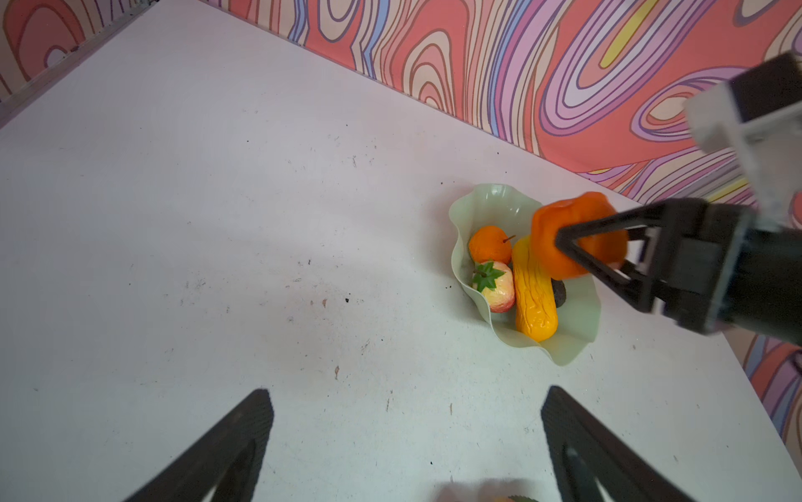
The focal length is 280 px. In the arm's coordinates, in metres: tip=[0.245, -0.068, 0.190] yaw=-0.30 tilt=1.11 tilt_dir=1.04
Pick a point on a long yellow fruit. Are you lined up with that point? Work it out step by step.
Long yellow fruit: pixel (536, 318)
Going straight down, the gripper lands at: (311, 434)
Offset right in the image ≈ 0.223 m
Offset up in the image ≈ 0.104 m
Image right, in the arm's axes = (cos(yaw), sin(yaw)) = (cos(-0.30), sin(-0.30)) = (0.955, -0.296)
Image up, in the arm's axes = (-sin(yaw), cos(yaw)) = (0.296, 0.955)
Move = offset right * image right + offset up * image up = 0.223 * (0.955, -0.296) + 0.104 * (0.296, 0.955) = (0.244, 0.033) m
Target = tip + move = (0.245, -0.068) + (0.244, 0.033) = (0.489, -0.035) m
Length of the move = sqrt(0.244^2 + 0.033^2) = 0.246 m
Lined up (within 0.02 m)? 0.246 >= 0.02, so no
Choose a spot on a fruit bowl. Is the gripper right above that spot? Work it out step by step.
Fruit bowl: pixel (494, 204)
Going straight down, the gripper lands at: (311, 434)
Offset right in the image ≈ 0.201 m
Offset up in the image ≈ 0.256 m
Image right, in the arm's axes = (cos(yaw), sin(yaw)) = (cos(-0.30), sin(-0.30)) = (0.955, -0.296)
Image up, in the arm's axes = (-sin(yaw), cos(yaw)) = (0.296, 0.955)
Move = offset right * image right + offset up * image up = 0.201 * (0.955, -0.296) + 0.256 * (0.296, 0.955) = (0.268, 0.185) m
Target = tip + move = (0.245, -0.068) + (0.268, 0.185) = (0.513, 0.117) m
Length of the move = sqrt(0.268^2 + 0.185^2) = 0.326 m
Lined up (within 0.02 m)? 0.326 >= 0.02, so no
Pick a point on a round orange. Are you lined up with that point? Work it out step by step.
Round orange: pixel (488, 246)
Going straight down, the gripper lands at: (311, 434)
Offset right in the image ≈ 0.186 m
Offset up in the image ≈ 0.191 m
Image right, in the arm's axes = (cos(yaw), sin(yaw)) = (cos(-0.30), sin(-0.30)) = (0.955, -0.296)
Image up, in the arm's axes = (-sin(yaw), cos(yaw)) = (0.296, 0.955)
Move = offset right * image right + offset up * image up = 0.186 * (0.955, -0.296) + 0.191 * (0.296, 0.955) = (0.234, 0.127) m
Target = tip + move = (0.245, -0.068) + (0.234, 0.127) = (0.479, 0.059) m
Length of the move = sqrt(0.234^2 + 0.127^2) = 0.266 m
Lined up (within 0.02 m)? 0.266 >= 0.02, so no
